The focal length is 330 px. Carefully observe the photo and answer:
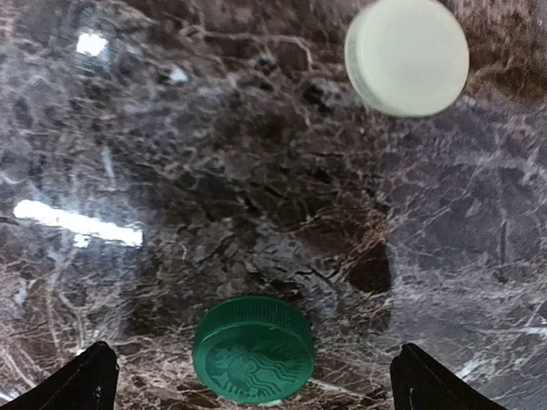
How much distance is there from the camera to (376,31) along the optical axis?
0.068 meters

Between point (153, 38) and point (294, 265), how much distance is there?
2.90 inches

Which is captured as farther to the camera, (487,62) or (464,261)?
(464,261)

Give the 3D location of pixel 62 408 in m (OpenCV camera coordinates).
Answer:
(-0.051, 0.051, 0.058)

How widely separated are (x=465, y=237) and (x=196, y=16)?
0.102m

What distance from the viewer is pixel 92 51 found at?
73 millimetres

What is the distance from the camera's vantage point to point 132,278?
0.096m

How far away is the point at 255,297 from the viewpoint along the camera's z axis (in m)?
0.098

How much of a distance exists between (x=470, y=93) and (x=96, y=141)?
0.350 ft

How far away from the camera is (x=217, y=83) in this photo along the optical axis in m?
0.078

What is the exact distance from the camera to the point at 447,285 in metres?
0.100

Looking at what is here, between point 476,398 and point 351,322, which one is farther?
point 351,322

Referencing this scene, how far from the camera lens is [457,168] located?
8.7cm

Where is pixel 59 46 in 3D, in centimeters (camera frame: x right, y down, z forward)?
(-6.0, -4.5, 7.2)

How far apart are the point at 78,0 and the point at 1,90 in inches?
1.52

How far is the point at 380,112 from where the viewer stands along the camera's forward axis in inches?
3.18
